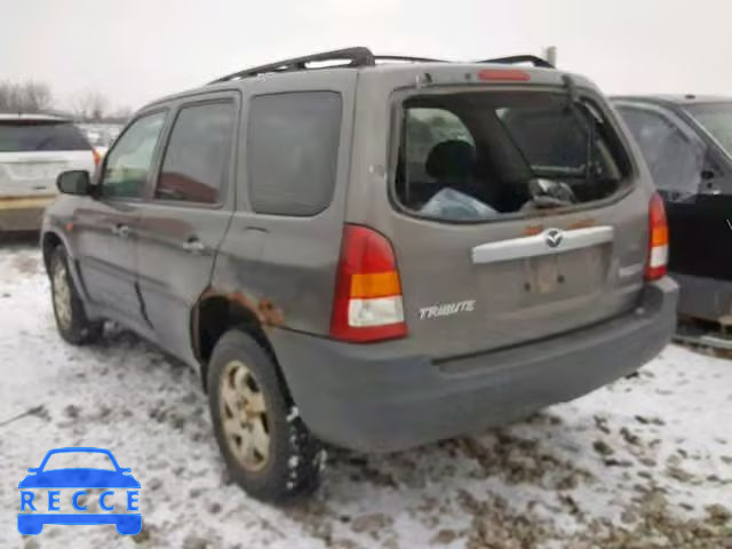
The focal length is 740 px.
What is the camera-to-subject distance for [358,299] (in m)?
2.51

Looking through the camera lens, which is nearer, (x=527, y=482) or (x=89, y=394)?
(x=527, y=482)

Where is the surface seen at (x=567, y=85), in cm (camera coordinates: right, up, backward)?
(86, 80, -313)

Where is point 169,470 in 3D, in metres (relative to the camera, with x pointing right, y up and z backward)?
(-0.92, -0.92, -3.45)

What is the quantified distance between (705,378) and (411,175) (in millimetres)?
2432

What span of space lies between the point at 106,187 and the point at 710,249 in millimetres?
3902

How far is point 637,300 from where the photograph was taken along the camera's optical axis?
3270 mm

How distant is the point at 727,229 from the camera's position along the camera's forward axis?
480 cm

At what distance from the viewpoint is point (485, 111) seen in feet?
11.8

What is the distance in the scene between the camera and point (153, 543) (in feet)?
9.53

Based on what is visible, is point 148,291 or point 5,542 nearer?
point 5,542

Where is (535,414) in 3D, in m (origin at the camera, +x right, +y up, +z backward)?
(0.92, -0.76, -4.00)

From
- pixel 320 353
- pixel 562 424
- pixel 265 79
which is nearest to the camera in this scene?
pixel 320 353

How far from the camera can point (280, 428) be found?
292 centimetres

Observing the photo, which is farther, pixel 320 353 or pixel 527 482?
pixel 527 482

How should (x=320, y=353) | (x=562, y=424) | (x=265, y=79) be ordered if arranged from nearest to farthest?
(x=320, y=353)
(x=265, y=79)
(x=562, y=424)

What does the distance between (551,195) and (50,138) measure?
7476mm

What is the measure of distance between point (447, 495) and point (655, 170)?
317 centimetres

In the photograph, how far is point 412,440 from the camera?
260cm

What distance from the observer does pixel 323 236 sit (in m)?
2.61

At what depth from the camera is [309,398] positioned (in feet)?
8.82

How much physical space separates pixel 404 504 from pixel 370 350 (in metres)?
0.98

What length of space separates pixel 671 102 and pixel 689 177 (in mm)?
664
